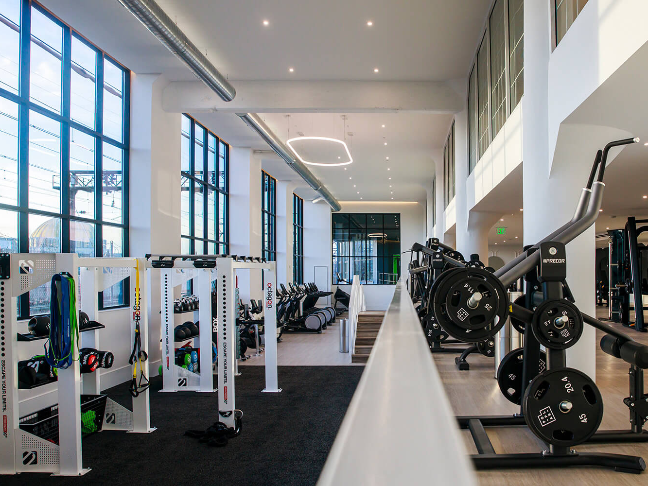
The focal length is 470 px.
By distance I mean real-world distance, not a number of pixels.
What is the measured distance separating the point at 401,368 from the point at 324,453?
4.13m

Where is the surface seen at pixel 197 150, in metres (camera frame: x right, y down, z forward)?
(-2.94, -2.14, 10.91)

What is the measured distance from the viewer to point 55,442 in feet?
13.7

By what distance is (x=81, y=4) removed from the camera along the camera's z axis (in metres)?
6.07

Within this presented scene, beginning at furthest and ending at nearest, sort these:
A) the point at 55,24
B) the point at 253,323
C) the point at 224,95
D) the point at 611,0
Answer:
the point at 253,323 > the point at 224,95 > the point at 55,24 > the point at 611,0

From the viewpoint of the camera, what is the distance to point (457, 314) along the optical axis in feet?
9.91

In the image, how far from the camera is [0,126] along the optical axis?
551 cm

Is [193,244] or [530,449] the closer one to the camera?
[530,449]

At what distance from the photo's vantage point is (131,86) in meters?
8.12

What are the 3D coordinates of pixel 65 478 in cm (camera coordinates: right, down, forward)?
(-208, 190, 381)

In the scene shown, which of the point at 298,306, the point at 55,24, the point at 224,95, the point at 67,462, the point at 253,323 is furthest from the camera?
the point at 298,306

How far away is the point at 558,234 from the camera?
347 centimetres

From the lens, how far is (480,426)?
148 inches

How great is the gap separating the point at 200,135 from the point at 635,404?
998cm

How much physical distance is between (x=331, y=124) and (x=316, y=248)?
1139 centimetres

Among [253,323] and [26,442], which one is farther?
[253,323]

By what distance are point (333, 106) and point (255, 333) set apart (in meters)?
4.82

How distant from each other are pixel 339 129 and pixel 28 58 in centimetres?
718

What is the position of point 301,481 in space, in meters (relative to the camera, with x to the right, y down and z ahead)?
(-0.18, 1.85, 3.63)

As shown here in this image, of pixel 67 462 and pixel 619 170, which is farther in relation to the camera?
pixel 619 170

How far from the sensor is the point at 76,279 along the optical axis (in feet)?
13.5

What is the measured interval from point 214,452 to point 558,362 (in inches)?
120

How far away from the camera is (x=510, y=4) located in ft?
19.3
